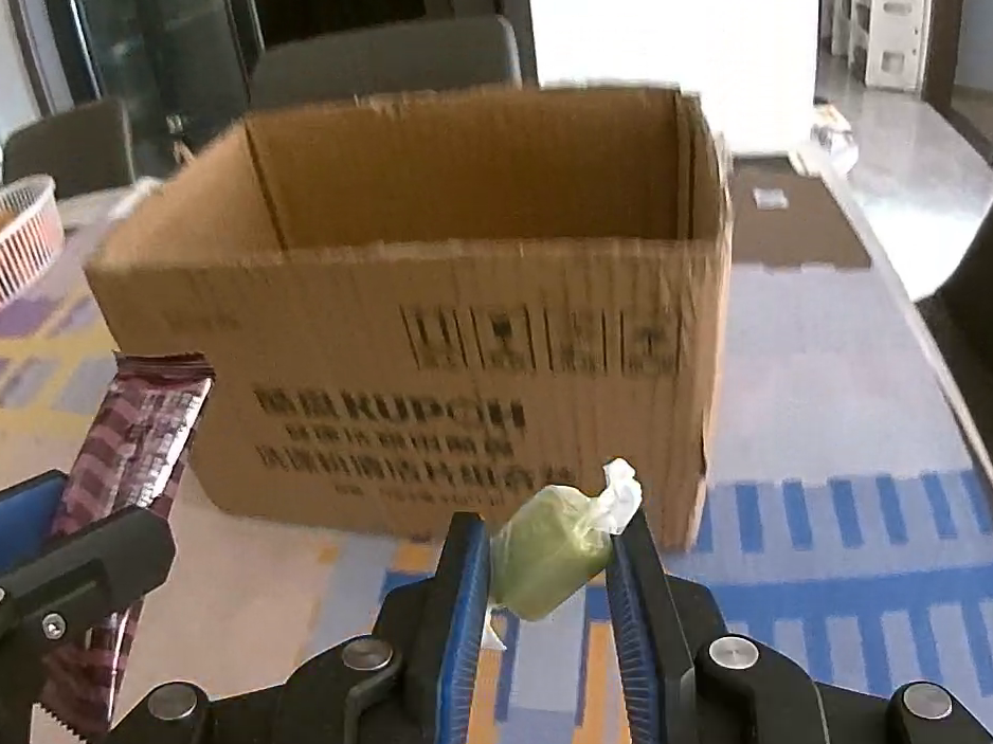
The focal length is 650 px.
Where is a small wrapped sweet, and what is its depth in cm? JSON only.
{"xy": [553, 546], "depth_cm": 11.2}
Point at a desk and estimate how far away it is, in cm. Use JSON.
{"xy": [833, 578], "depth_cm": 24.2}
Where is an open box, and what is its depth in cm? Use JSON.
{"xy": [431, 345], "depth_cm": 19.4}
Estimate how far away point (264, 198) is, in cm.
33.0
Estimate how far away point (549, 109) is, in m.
0.284
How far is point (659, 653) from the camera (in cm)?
7.6
